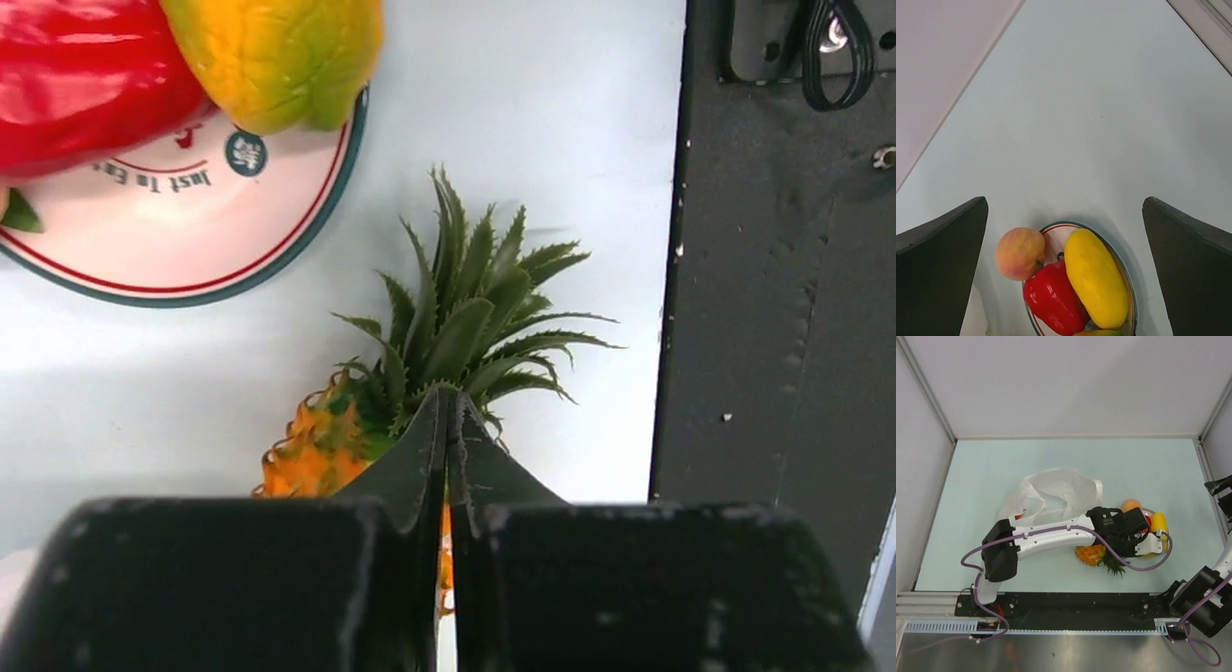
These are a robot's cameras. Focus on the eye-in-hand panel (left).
Say whether the white plate near column 211, row 287 is less than 6.6 cm from the pincer tips.
Answer:
no
How far does the black base rail near column 784, row 280 lie from the point of view of this shot?
Answer:
23.8 cm
So if I just push forward from here, do I pass within 4 cm of the yellow-green mango near column 282, row 58?
Answer:
no
right shift needed to reach the black base rail near column 784, row 280?
Answer:
yes
